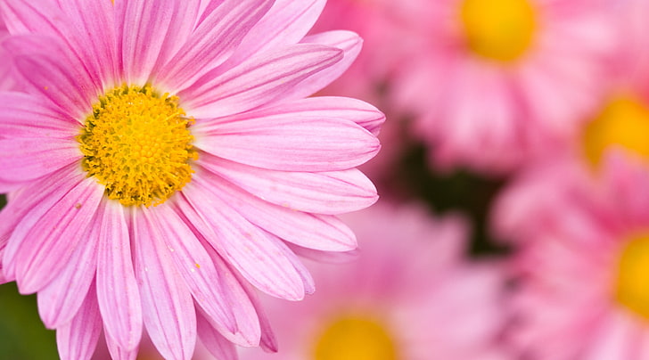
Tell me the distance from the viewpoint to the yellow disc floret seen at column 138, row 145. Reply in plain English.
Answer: Approximately 164 millimetres.
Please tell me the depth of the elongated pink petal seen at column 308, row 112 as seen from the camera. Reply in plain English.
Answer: Roughly 156 millimetres from the viewpoint.
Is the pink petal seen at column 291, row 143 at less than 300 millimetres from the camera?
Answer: yes
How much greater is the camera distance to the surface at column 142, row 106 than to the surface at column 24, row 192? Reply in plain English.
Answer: 21 millimetres farther.
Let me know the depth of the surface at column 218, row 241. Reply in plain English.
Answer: Roughly 157 millimetres.
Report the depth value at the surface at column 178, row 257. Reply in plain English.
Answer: Close to 156 millimetres.
